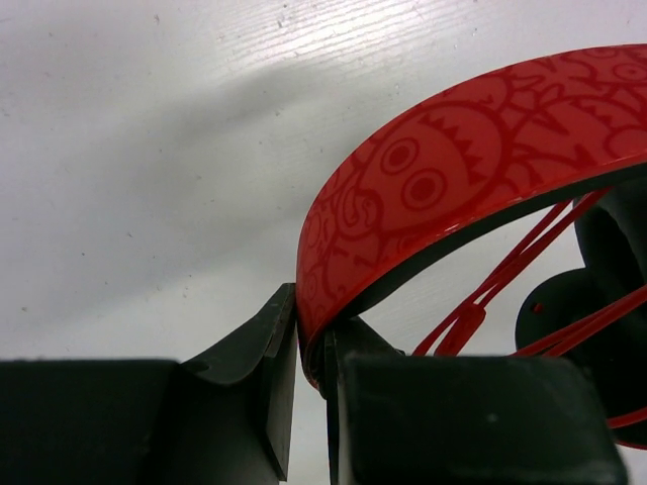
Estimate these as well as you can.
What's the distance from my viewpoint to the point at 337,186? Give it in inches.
Roughly 4.2 in.

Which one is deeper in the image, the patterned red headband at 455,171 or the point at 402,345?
The point at 402,345.

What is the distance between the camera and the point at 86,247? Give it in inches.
Roughly 10.0 in.

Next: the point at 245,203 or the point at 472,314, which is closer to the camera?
The point at 472,314.

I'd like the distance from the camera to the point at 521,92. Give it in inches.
Roughly 3.2 in.

